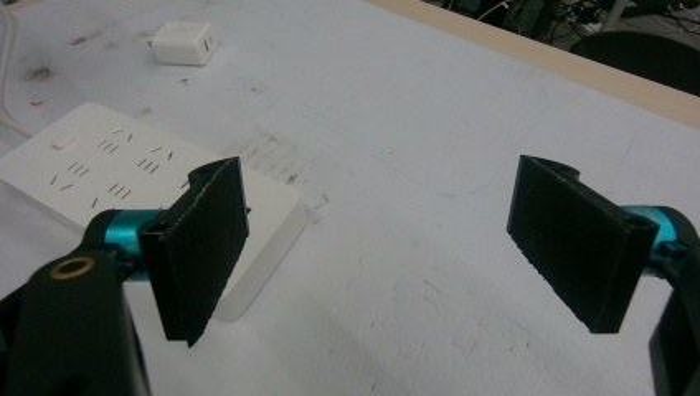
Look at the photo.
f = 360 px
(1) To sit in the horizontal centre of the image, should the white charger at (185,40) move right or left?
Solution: Right
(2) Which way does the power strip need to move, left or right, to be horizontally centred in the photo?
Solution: Right
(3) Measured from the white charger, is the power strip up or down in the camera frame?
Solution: Down
